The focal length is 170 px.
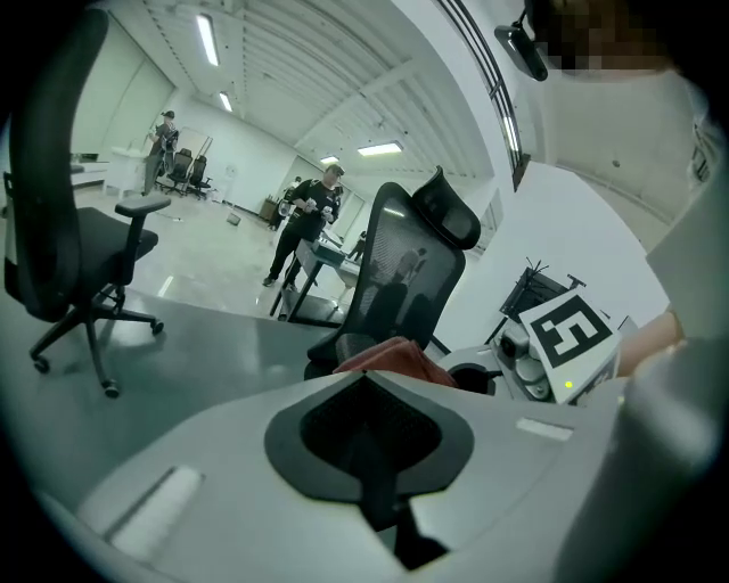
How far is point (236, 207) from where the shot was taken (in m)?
4.198

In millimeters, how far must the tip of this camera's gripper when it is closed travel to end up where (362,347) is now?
150

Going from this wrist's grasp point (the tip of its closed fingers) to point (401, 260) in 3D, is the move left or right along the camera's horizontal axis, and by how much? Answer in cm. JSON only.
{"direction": "right", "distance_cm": 10.2}

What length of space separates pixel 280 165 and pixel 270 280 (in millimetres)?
4401

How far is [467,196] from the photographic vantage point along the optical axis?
69.52 inches

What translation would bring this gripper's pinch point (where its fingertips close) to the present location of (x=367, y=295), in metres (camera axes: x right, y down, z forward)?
(0.001, -0.032, 0.346)

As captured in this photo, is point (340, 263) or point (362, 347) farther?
point (340, 263)

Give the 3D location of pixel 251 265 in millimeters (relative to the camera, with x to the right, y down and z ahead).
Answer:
(-1617, -308, 2205)

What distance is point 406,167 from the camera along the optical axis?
3.065m

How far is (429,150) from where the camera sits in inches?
84.87

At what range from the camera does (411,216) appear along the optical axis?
18.67 inches

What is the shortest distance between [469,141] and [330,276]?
2.931 meters

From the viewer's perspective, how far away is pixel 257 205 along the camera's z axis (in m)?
4.532

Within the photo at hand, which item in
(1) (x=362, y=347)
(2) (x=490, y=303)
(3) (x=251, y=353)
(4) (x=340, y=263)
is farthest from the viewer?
(2) (x=490, y=303)

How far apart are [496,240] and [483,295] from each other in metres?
0.888

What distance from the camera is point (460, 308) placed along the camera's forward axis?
240.3cm

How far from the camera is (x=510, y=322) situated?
1.671 m

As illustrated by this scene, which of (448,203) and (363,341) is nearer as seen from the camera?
(363,341)

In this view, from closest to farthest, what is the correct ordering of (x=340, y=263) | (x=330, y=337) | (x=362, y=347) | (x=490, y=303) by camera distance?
(x=362, y=347) → (x=330, y=337) → (x=340, y=263) → (x=490, y=303)

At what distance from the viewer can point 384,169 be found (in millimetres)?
3581

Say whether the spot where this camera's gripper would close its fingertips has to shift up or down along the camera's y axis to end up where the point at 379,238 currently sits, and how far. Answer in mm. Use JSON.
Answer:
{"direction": "up", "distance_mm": 182}

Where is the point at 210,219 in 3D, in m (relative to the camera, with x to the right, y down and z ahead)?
(-3.091, -1.373, 2.642)

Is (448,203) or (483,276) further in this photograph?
(483,276)

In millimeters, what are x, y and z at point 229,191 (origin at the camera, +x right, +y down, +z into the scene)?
(-3898, -2777, 3861)

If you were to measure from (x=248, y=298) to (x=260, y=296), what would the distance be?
0.160 metres

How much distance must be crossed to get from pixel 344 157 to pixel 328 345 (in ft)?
16.199

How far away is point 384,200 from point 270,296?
1.904 meters
